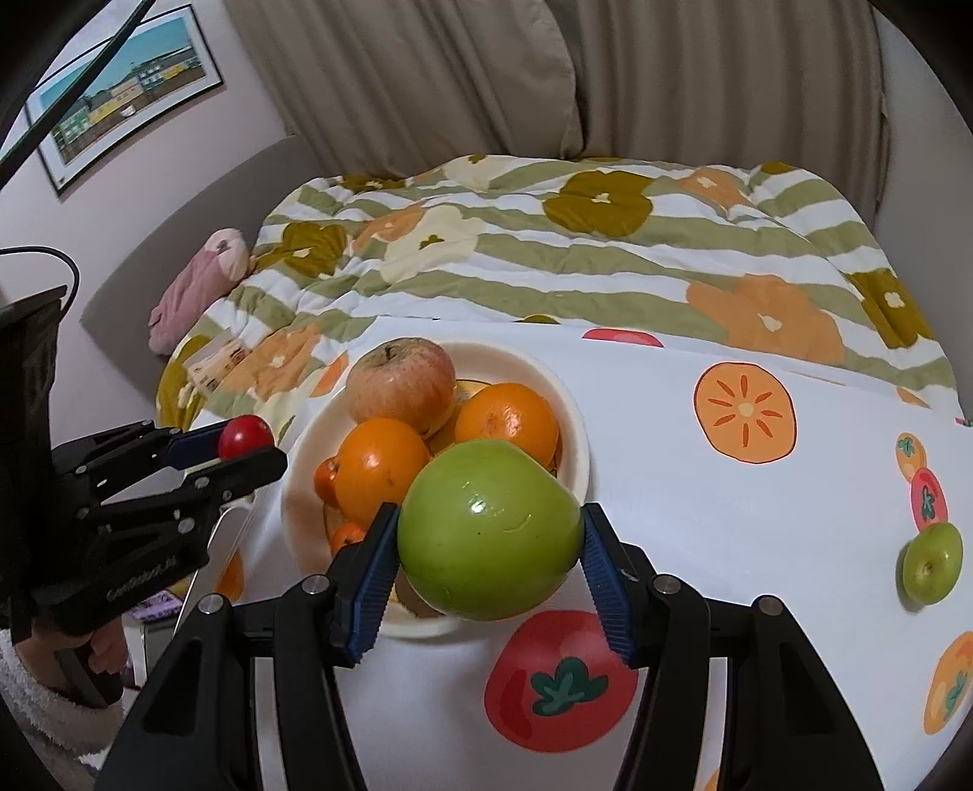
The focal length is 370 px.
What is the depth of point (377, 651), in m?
0.183
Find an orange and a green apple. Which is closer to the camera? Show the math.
Orange: at (508, 410), depth: about 19.6 cm
Green apple: at (491, 533), depth: about 8.8 cm
Comparison: 8.8 < 19.6
Closer to the camera: green apple
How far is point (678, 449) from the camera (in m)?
0.211
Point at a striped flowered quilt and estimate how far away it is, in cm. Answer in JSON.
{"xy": [761, 259], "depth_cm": 49.6}
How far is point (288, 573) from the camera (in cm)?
22.4
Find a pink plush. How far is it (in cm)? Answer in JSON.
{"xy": [221, 264], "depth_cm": 72.8}
